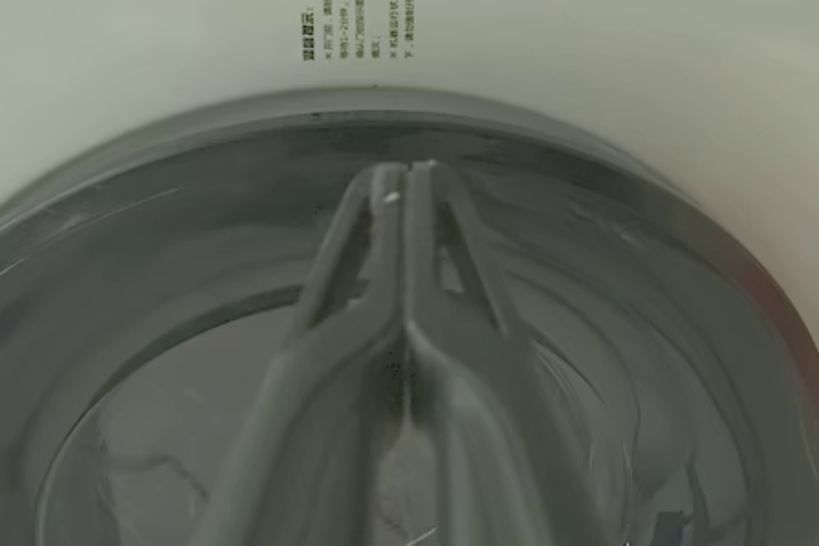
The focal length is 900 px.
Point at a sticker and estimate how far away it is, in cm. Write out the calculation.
Position in the image: (360, 22)
Endpoints: (297, 23), (416, 23)
Size in pixels = 416 - 297 = 119 px
Physical size ≈ 4.9 cm
Depth = focal length * physical size / size in pixels = 900 * 4.9 / 119 = 37.1 cm
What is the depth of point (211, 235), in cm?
38.6
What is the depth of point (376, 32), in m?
0.378
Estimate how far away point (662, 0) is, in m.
0.394
